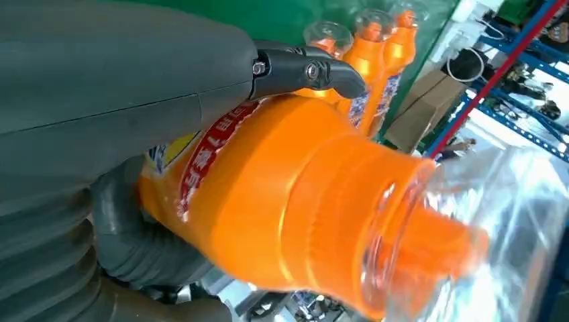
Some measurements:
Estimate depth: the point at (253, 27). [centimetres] 30.4
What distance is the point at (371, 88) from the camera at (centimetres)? 49.5
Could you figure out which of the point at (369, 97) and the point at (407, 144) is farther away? point at (407, 144)
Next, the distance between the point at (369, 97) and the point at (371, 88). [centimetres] 2.4
